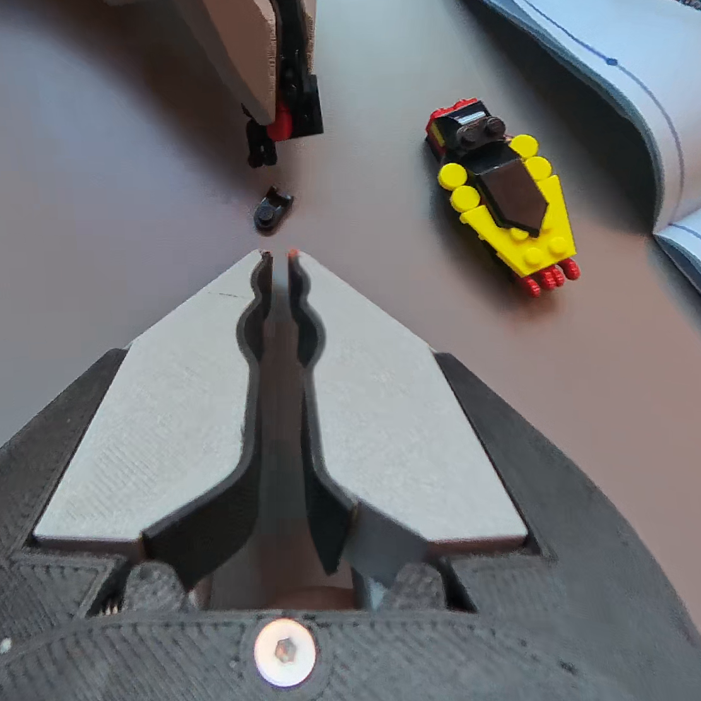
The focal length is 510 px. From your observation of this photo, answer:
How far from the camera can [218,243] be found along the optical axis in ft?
0.514

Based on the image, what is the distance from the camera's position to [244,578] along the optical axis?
0.143 metres

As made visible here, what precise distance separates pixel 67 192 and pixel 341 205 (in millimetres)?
91

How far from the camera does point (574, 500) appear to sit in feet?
0.251

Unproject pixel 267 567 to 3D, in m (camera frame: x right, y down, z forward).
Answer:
(-0.025, 0.059, 0.144)

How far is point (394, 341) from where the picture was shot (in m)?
0.101

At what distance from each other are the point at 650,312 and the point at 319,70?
13.2cm

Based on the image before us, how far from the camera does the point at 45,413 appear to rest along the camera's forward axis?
77mm

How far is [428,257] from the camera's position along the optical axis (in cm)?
16.3

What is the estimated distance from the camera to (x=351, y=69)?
0.171 m

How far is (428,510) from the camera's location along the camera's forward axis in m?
0.072

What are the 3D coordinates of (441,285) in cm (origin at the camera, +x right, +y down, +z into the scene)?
(2.6, -2.1, 16.2)

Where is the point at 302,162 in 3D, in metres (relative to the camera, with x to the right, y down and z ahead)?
(-0.017, -0.064, 0.164)

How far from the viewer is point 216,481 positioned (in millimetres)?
71
